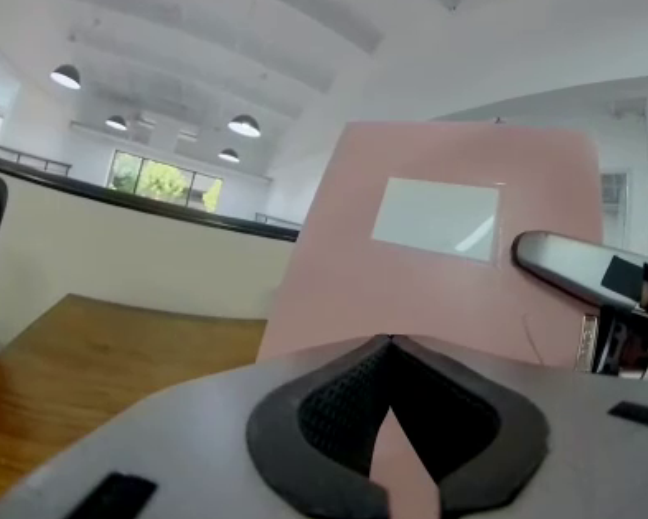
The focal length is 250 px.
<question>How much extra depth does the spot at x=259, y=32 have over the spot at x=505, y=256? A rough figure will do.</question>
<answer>Depth difference is 2.5 m.</answer>
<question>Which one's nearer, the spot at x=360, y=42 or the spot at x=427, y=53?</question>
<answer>It's the spot at x=427, y=53.</answer>
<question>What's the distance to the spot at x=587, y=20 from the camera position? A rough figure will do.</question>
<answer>Around 0.5 m.</answer>
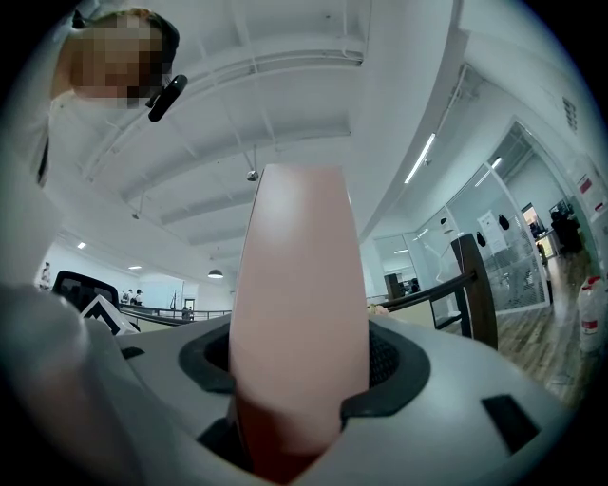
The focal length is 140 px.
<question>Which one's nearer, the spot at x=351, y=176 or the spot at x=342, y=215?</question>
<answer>It's the spot at x=342, y=215.</answer>
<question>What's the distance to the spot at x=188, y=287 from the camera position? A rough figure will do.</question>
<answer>Around 4.6 m.</answer>
